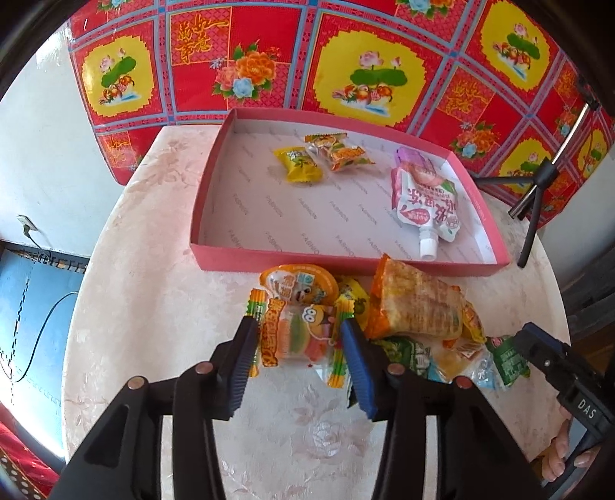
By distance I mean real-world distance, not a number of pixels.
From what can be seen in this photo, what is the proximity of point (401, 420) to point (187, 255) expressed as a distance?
15.2cm

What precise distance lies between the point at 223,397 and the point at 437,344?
14.9 cm

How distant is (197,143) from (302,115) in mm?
113

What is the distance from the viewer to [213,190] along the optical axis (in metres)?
0.17

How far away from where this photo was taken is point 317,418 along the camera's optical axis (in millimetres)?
115

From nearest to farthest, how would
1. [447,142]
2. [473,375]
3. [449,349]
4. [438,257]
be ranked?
[473,375], [449,349], [438,257], [447,142]

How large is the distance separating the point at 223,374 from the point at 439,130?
12.40 inches

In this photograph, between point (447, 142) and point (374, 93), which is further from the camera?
point (447, 142)

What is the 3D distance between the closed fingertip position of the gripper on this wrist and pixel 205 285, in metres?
0.06

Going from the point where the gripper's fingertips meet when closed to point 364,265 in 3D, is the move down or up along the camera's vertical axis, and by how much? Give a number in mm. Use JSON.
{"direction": "up", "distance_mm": 32}

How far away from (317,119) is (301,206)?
0.11m

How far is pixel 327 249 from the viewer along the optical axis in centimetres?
16.8

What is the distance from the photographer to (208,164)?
0.15 meters

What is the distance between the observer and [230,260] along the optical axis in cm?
13.3

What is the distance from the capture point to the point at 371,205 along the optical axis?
197 millimetres

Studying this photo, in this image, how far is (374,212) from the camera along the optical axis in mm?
194

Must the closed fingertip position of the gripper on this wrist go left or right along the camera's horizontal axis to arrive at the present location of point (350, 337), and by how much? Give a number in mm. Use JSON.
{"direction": "right", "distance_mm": 24}

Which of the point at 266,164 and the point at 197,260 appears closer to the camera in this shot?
the point at 197,260

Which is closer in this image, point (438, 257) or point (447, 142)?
point (438, 257)

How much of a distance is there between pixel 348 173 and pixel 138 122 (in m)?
0.27

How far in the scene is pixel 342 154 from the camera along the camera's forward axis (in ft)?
0.62

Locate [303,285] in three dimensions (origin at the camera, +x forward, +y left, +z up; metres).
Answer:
(0.131, -0.003, -0.014)

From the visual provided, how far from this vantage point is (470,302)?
0.17 meters

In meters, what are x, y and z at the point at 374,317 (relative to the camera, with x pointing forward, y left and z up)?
(0.112, -0.039, -0.028)

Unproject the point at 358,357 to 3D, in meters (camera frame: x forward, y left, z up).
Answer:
(0.085, -0.024, -0.038)

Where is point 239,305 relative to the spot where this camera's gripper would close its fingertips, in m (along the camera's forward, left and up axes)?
(0.009, 0.035, 0.008)

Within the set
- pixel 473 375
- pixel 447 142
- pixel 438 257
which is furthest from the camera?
pixel 447 142
